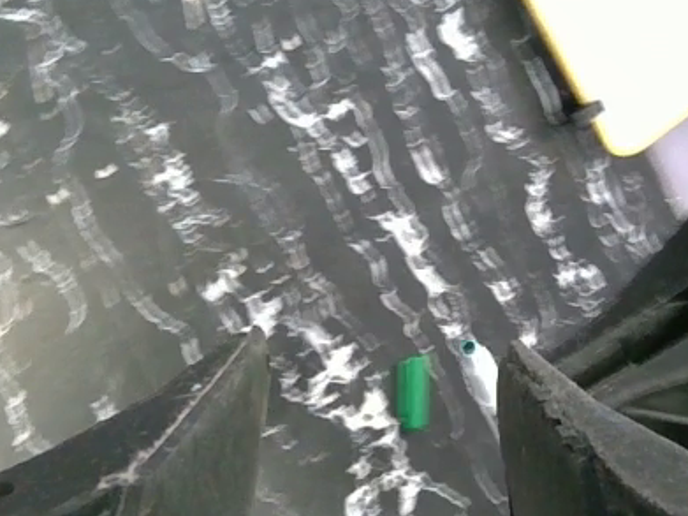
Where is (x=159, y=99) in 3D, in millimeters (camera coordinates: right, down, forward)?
(-90, -78, 382)

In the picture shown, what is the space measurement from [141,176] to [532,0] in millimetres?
396

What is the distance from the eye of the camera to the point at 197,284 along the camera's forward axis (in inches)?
14.42

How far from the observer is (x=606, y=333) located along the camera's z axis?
24.4 centimetres

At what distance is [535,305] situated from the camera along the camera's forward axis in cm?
54.6

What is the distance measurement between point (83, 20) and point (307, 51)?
5.51 inches

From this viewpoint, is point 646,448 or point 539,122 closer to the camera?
point 646,448

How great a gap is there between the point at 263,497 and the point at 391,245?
0.571ft

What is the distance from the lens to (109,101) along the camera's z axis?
14.31 inches

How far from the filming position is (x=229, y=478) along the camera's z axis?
114 millimetres

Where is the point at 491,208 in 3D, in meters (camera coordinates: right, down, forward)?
(0.107, -0.035, 0.544)

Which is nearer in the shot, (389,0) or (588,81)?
(389,0)

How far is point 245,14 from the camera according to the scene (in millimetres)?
439

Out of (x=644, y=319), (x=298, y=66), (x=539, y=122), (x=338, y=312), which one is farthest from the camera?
(x=539, y=122)

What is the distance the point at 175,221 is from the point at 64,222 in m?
0.054

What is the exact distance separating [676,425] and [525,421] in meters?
0.169

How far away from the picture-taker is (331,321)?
41.5 cm

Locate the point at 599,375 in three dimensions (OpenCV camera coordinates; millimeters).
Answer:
(83, 38, 243)

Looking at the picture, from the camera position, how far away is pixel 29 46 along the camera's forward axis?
1.131 feet

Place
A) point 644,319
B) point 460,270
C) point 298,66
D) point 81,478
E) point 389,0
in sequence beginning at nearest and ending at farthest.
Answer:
point 81,478, point 644,319, point 298,66, point 460,270, point 389,0

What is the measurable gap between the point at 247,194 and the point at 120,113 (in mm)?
74

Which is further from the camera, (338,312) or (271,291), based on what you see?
(338,312)

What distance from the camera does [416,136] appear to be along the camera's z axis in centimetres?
51.0
